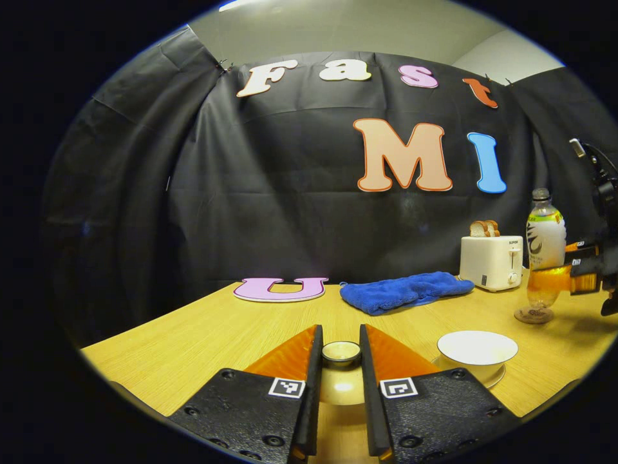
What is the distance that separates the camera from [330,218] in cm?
68.1

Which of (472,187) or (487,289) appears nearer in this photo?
(487,289)

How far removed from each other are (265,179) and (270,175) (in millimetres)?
24

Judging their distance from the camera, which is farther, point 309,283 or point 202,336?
point 309,283

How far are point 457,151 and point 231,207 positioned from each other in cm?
87.6

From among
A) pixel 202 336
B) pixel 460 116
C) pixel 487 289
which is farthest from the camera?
pixel 460 116

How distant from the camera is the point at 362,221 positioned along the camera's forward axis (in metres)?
0.665

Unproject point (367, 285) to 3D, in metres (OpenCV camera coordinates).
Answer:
(0.141, 0.152, 0.478)

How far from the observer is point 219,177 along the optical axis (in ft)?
2.257

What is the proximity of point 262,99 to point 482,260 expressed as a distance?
1021 mm

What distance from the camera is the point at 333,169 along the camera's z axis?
66.4 cm

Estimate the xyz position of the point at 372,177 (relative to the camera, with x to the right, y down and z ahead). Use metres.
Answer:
(0.204, -0.205, 0.632)

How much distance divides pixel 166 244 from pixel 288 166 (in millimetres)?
548

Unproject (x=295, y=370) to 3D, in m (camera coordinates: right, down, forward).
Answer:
(-0.011, 0.081, 0.085)

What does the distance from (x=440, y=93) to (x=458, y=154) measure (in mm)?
384

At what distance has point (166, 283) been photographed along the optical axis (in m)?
0.620

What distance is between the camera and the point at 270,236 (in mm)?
703

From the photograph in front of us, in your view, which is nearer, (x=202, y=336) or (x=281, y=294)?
(x=202, y=336)

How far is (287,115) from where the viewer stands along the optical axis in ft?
2.200

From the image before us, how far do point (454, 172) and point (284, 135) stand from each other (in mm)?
641

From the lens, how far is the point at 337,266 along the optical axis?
2.266 feet

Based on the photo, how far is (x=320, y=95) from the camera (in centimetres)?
65.0

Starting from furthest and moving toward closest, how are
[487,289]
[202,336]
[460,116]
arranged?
1. [460,116]
2. [487,289]
3. [202,336]
